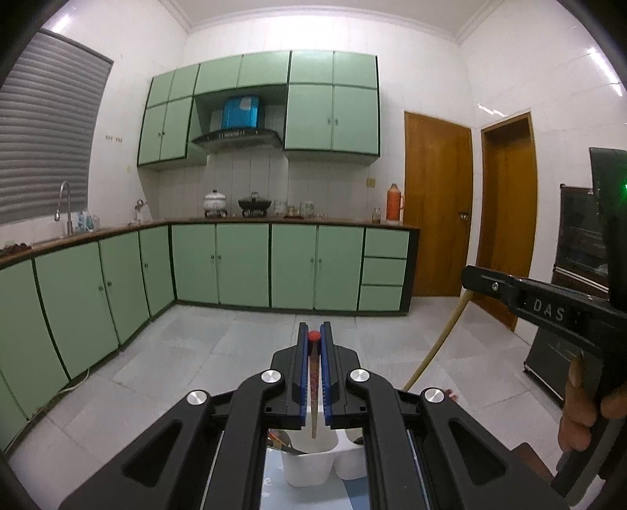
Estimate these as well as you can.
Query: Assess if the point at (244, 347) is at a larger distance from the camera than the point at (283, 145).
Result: no
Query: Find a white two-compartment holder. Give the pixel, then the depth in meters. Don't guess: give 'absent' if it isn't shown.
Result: (310, 470), 0.22 m
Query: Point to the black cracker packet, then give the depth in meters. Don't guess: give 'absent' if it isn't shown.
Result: absent
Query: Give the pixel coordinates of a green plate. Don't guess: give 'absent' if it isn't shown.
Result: absent
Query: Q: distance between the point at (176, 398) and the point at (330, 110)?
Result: roughly 2.26 m
